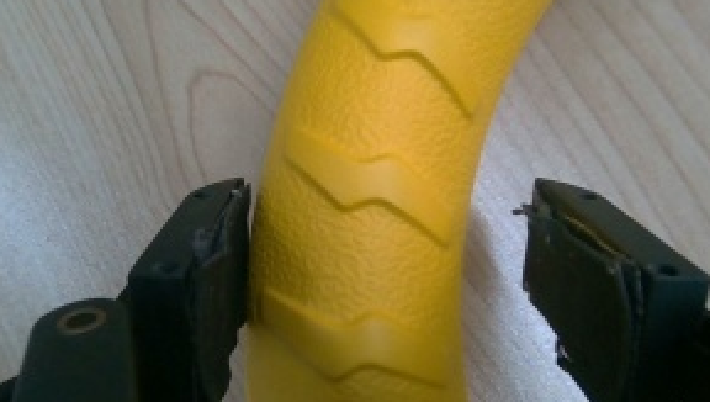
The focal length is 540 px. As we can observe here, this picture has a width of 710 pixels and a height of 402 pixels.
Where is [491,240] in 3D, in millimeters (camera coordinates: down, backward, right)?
(9, -126, 32)

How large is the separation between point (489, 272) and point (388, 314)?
5.1 centimetres

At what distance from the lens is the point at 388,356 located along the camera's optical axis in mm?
74

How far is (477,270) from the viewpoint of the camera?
125 millimetres

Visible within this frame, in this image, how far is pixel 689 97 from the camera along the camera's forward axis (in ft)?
0.43

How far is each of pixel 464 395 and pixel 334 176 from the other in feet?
0.13

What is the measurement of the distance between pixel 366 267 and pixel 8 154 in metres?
0.10

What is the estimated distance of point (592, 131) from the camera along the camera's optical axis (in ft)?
0.43

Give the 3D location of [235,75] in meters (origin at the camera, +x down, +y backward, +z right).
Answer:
(-0.031, -0.129, -0.029)

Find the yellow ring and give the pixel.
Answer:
(375, 198)

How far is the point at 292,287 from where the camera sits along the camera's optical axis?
7.7 cm

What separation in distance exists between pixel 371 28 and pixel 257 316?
0.05 meters

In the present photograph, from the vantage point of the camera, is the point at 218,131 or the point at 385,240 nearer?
the point at 385,240

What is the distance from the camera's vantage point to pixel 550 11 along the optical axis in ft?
0.44

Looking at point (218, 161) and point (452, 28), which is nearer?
point (452, 28)

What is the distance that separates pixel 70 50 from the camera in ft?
0.42

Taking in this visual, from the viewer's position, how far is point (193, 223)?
0.08 metres

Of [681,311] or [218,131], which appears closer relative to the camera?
[681,311]
